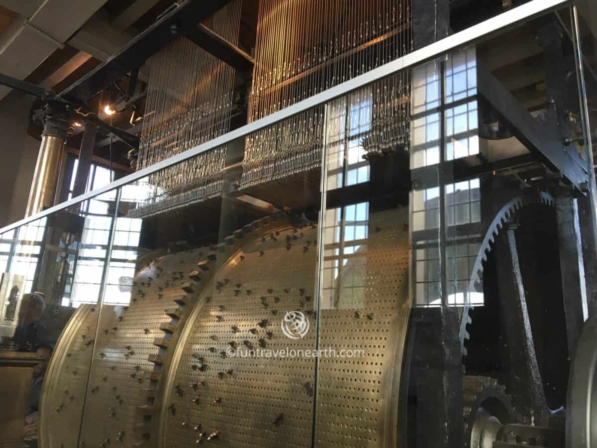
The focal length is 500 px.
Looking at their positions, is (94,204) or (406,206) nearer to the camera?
(406,206)

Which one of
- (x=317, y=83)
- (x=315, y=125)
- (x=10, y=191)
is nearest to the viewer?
(x=315, y=125)

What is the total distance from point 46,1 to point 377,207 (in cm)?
357

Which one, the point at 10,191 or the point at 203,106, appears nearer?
the point at 203,106

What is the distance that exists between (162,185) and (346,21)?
4.88 feet

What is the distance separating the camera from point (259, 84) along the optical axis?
122 inches

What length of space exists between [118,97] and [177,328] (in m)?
3.64

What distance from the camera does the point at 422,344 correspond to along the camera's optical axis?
61.4 inches

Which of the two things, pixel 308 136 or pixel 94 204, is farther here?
pixel 94 204

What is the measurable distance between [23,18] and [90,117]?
1109 mm

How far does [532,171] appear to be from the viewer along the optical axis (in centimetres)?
168

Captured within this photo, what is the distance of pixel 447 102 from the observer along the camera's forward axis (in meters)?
1.55

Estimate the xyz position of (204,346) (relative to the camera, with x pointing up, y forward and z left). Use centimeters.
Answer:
(-62, 251, 47)

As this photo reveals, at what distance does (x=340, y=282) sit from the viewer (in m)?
1.79

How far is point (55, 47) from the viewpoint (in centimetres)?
447

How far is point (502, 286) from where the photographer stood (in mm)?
1836

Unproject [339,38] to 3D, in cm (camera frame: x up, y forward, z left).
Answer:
(102, 274, -22)

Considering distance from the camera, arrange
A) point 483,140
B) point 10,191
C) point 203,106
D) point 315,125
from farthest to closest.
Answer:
point 10,191, point 203,106, point 315,125, point 483,140

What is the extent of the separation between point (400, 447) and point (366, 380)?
24cm

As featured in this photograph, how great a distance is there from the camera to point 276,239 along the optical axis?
92.9 inches

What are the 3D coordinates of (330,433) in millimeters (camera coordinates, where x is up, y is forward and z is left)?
(-734, 1755, -113)

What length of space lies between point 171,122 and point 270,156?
58.1 inches

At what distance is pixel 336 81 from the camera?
268 centimetres
